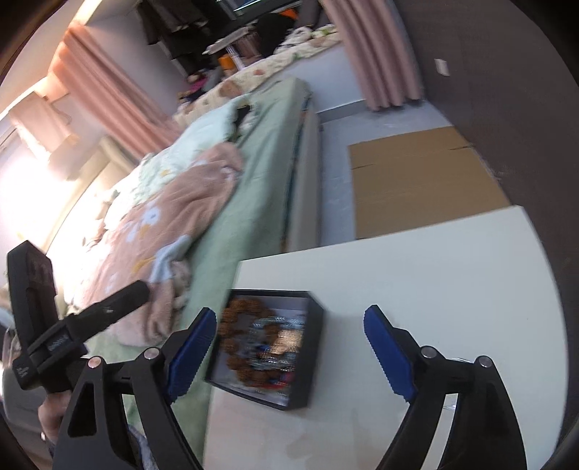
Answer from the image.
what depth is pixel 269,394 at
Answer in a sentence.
The estimated depth of pixel 269,394 from the camera is 20.3 centimetres.
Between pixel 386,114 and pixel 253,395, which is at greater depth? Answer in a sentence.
Out of pixel 386,114 and pixel 253,395, the one further from the camera is pixel 386,114.
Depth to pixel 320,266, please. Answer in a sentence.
Measured from the camera, pixel 320,266 is 28.2 centimetres away.
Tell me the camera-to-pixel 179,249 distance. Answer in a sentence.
Measured from the camera, pixel 179,249 is 40.6 centimetres away.
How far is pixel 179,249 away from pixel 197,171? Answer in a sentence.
The estimated distance from pixel 197,171 to pixel 179,249 is 23.5 centimetres.
